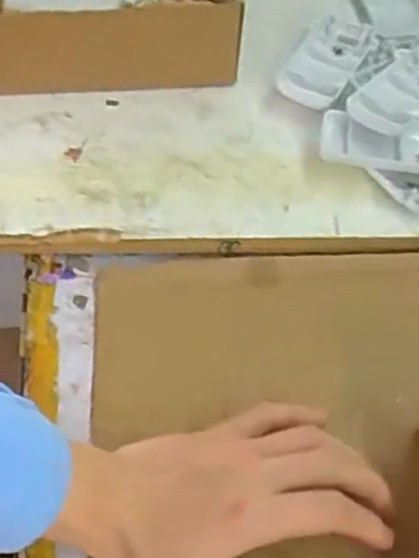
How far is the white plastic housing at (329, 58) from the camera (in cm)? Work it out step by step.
Edges: (353, 22), (295, 104)
Actual size ≈ 7.5 cm
Size in the image = √((353 - 295)² + (104 - 22)²) = 100 px
Focal length ≈ 720 px
Depth = focal length · actual size / size in the image = 720 · 7.5 / 100 = 54.0 cm
